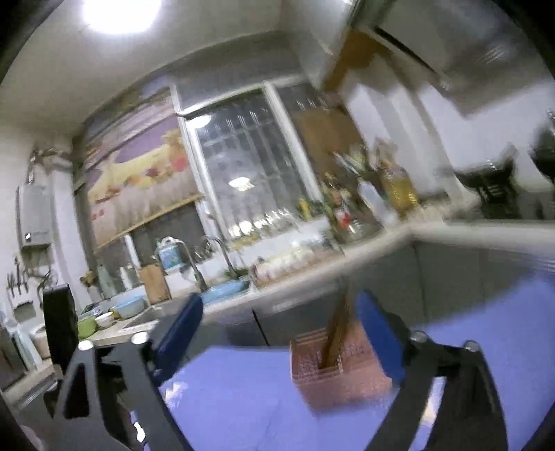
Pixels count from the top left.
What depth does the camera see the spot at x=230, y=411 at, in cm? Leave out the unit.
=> 34.5
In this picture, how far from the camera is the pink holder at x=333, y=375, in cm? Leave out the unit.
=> 27.4
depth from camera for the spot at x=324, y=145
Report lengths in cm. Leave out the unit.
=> 139.5
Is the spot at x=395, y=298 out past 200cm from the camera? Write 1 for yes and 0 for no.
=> 0
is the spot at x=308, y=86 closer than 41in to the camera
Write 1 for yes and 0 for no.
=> 0
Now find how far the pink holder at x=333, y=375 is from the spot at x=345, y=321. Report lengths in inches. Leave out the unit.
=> 4.0
